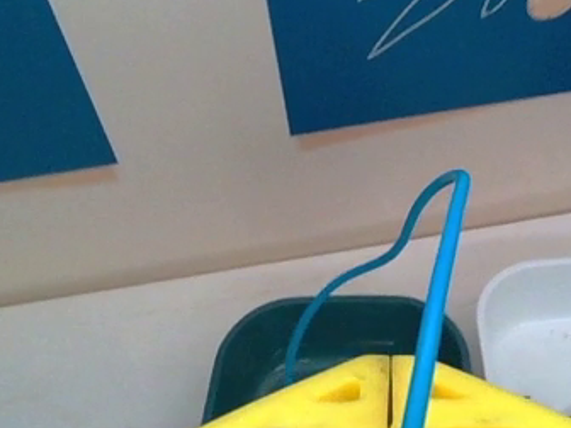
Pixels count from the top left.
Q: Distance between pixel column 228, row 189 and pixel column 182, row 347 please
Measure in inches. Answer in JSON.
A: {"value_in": 4.9}
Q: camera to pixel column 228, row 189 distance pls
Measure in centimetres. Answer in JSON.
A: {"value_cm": 52.3}
